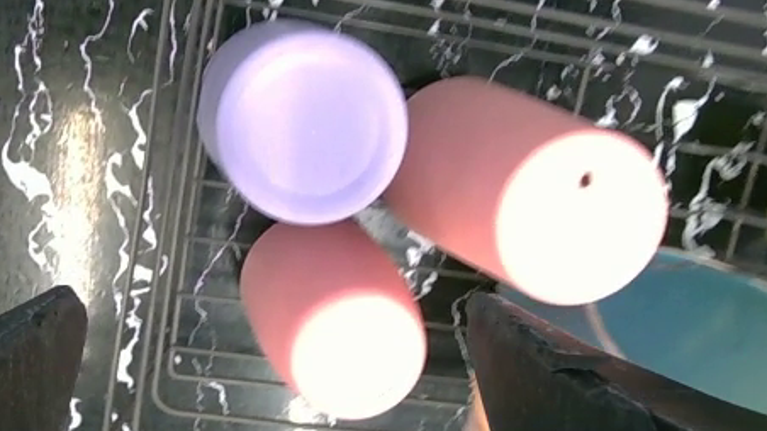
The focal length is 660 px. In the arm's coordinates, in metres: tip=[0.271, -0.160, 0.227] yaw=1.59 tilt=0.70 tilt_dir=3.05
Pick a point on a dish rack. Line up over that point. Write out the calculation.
Dish rack: at (655, 33)
Going straight down, the gripper lands at: (246, 185)
Gap right in the image ≈ 0.225 m
Gap up in the image ≈ 0.086 m
Image right, in the arm's axes = (cos(yaw), sin(yaw)) = (cos(1.59), sin(1.59)) = (-0.019, 1.000)
Image up, in the arm's axes = (-sin(yaw), cos(yaw)) = (-1.000, -0.019)
Move = gap right × image right + gap up × image up = 0.225 × (-0.019, 1.000) + 0.086 × (-1.000, -0.019) = (-0.090, 0.223) m
Goal = tip + move = (0.271, -0.160) + (-0.090, 0.223) = (0.181, 0.063) m
Distance to move = √((-0.090)² + 0.223²) = 0.240 m
Lined up already (within 0.02 m)? 0.240 ≥ 0.02, so no
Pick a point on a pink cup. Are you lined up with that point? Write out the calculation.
Pink cup: at (540, 197)
Going straight down, the gripper lands at: (246, 185)
Gap right in the image ≈ 0.091 m
Gap up in the image ≈ 0.014 m
Image right, in the arm's axes = (cos(yaw), sin(yaw)) = (cos(1.59), sin(1.59)) = (-0.019, 1.000)
Image up, in the arm's axes = (-sin(yaw), cos(yaw)) = (-1.000, -0.019)
Move = gap right × image right + gap up × image up = 0.091 × (-0.019, 1.000) + 0.014 × (-1.000, -0.019) = (-0.016, 0.091) m
Goal = tip + move = (0.271, -0.160) + (-0.016, 0.091) = (0.255, -0.069) m
Distance to move = √((-0.016)² + 0.091²) = 0.092 m
Lined up (within 0.02 m)? 0.092 ≥ 0.02, so no
